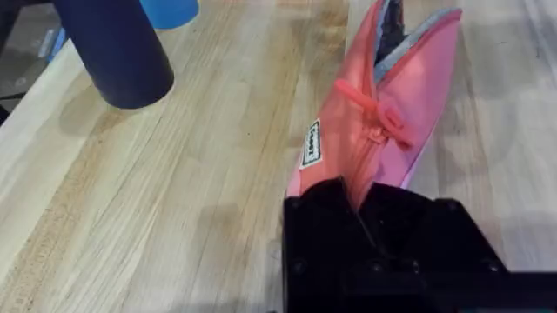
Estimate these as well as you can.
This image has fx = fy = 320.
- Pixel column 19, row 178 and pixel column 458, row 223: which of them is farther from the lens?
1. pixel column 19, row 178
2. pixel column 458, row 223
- 1.
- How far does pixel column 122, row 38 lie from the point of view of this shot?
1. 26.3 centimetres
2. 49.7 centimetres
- 1.
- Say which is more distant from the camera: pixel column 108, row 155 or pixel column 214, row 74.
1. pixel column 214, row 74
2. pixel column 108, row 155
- 1.
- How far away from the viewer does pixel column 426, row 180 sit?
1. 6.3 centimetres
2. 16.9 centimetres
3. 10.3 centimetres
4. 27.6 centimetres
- 4.
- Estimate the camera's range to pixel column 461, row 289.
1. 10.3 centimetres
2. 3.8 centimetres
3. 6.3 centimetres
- 1.
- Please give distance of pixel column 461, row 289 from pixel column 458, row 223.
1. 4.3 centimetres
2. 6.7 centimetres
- 1.
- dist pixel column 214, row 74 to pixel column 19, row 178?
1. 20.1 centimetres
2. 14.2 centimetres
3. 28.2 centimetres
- 1.
